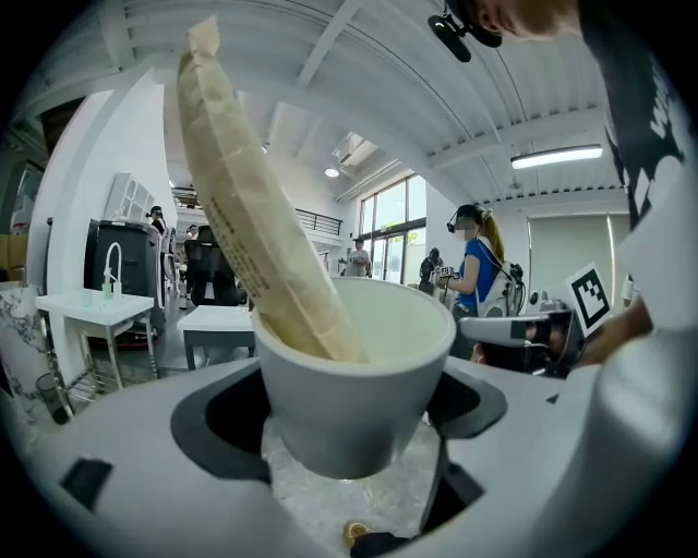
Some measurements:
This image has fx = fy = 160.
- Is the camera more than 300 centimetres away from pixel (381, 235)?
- yep
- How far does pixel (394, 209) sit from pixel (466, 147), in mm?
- 4086 millimetres
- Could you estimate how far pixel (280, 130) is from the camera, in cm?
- 444.6 centimetres
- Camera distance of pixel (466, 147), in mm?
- 1452 millimetres
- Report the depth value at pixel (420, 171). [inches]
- 77.3 inches
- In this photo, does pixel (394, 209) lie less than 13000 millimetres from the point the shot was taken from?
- yep
